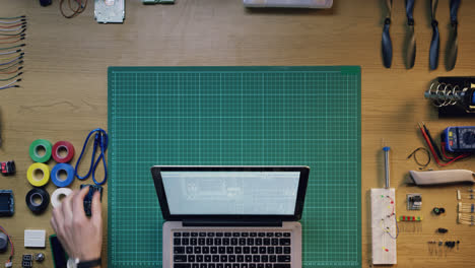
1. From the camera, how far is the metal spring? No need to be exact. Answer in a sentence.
The metal spring appears at a camera distance of 0.85 meters.
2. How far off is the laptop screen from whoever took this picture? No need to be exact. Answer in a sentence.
In camera coordinates, the laptop screen has a depth of 0.77 meters.
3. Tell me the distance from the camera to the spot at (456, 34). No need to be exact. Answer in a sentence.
In this image, the depth of the spot at (456, 34) is roughly 0.88 meters.
